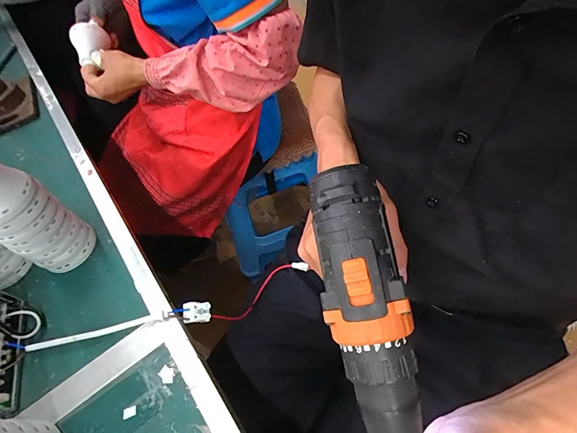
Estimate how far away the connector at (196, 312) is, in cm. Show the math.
Edge pixels: (182, 314), (211, 314)
Actual span ≈ 3.2 cm
Apparent span = 211 − 182 = 29 px
Focal length ≈ 330 px
Distance = focal length × actual span ÷ apparent span = 330 × 3.2 ÷ 29 = 36.4 cm
